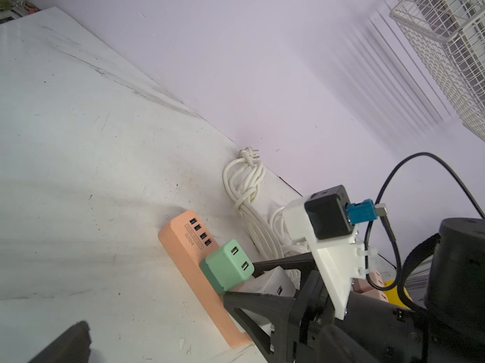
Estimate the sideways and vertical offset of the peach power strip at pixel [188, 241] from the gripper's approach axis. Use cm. 2.3 left / 7.4 down
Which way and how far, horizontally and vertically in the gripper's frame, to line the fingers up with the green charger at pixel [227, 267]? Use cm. 2.1 right / 7.5 down
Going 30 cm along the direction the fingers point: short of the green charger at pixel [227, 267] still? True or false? False
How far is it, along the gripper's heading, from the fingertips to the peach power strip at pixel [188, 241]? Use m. 0.169
